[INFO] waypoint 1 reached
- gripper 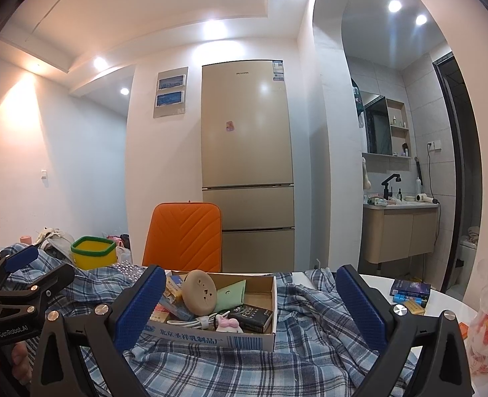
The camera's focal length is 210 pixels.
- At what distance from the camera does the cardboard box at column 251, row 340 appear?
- 225 mm.
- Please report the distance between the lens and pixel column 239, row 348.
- 226 mm.
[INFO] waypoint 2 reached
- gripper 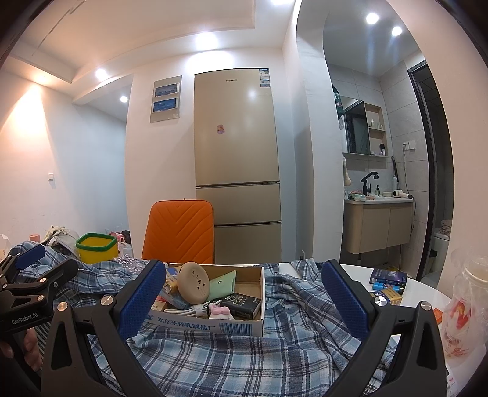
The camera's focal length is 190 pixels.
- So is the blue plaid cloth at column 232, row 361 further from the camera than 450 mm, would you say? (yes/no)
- No.
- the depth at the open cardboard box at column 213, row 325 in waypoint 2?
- 236 mm.
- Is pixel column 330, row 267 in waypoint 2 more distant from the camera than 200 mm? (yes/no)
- No.
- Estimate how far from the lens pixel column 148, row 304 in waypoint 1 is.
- 83 mm.
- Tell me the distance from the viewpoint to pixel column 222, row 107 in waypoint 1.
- 1116 mm.
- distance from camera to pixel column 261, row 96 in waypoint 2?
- 1062 mm.
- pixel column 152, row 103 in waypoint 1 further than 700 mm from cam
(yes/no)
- Yes.
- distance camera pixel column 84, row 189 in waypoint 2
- 2111 mm.
